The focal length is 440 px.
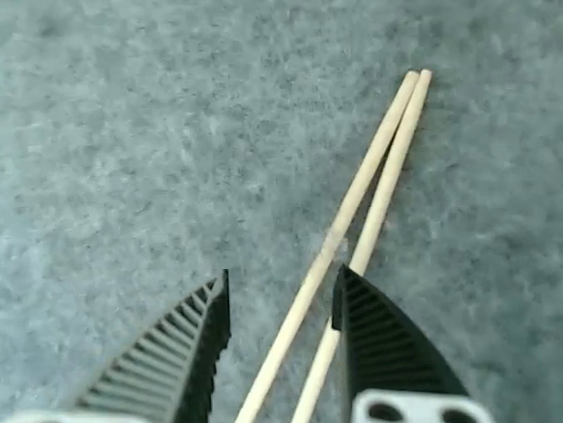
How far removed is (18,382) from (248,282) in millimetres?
109

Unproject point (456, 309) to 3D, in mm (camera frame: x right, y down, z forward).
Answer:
(61, 34, 155)

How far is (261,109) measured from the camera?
0.17m

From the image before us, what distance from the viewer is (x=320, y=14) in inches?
6.54

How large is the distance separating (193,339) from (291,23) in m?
0.13

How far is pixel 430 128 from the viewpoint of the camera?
6.24 inches

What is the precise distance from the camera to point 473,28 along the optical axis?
0.507 feet

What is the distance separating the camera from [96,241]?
0.18m

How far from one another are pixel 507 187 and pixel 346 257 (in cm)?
6.0

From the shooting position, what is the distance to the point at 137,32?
17.7 cm

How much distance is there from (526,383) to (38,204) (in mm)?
198

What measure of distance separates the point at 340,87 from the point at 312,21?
28mm

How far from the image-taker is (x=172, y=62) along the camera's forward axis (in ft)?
0.57

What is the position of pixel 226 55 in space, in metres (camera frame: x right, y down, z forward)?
(-0.021, -0.061, 0.171)

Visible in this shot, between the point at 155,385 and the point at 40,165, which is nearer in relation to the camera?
the point at 155,385

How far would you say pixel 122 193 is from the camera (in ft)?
0.58

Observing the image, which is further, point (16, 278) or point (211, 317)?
point (16, 278)

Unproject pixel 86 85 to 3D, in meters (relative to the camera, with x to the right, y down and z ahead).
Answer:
(-0.081, -0.052, 0.181)

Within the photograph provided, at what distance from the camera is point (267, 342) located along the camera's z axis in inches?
6.45

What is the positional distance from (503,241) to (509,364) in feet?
0.14
